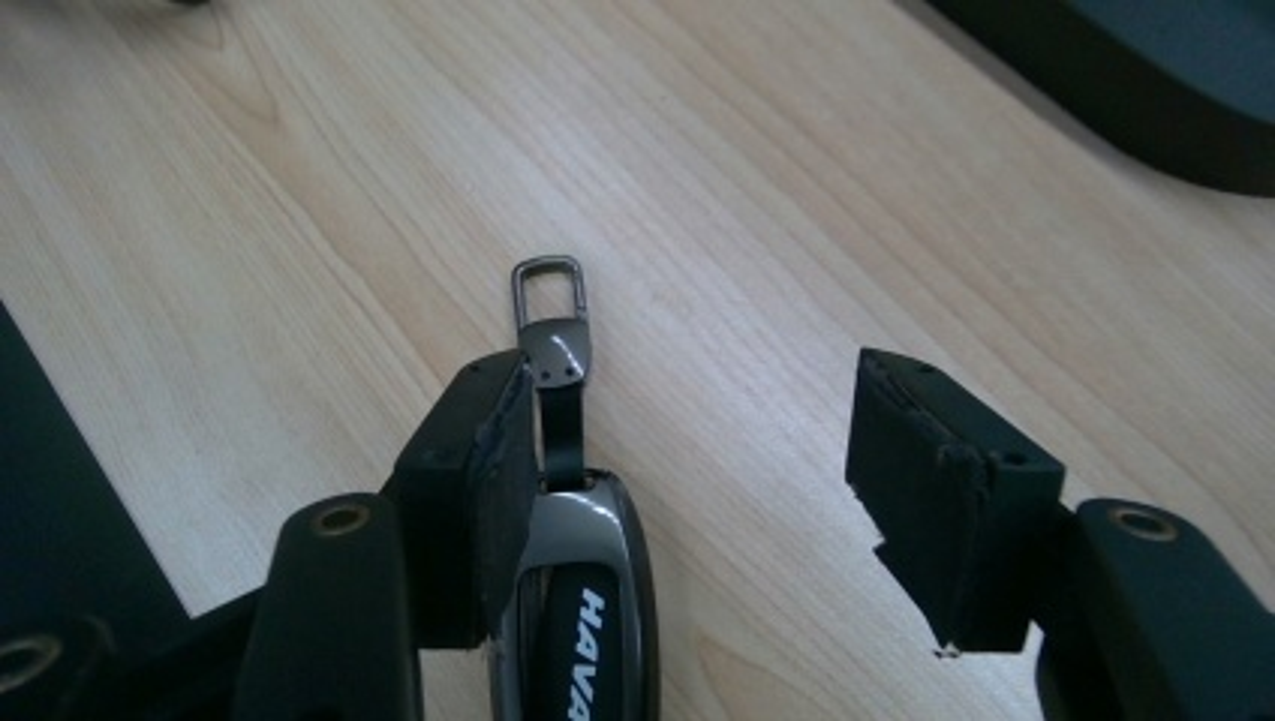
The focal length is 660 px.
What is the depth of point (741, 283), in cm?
20.1
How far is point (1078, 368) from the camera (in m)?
0.192
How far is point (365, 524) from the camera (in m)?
0.067
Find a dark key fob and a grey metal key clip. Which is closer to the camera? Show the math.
Dark key fob: at (578, 641), depth ≈ 16.0 cm
Grey metal key clip: at (554, 346), depth ≈ 18.6 cm
Comparison: 16.0 < 18.6
Closer: dark key fob
